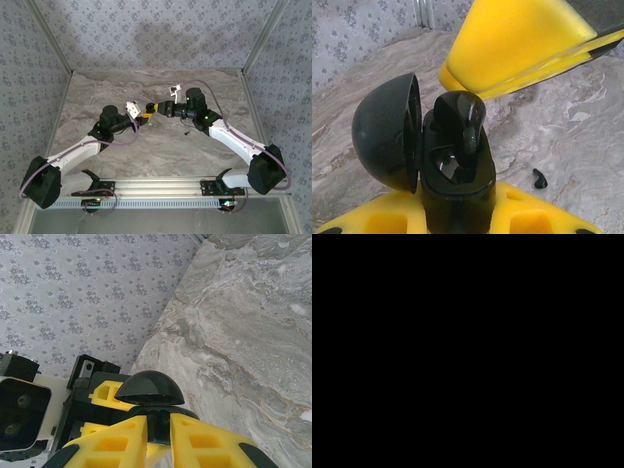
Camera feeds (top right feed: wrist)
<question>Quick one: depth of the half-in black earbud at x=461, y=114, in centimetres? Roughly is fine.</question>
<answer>about 8 cm</answer>
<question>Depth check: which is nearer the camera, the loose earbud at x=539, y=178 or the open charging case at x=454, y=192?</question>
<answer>the open charging case</answer>
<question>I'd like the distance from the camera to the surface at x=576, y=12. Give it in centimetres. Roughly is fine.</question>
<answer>about 7 cm</answer>
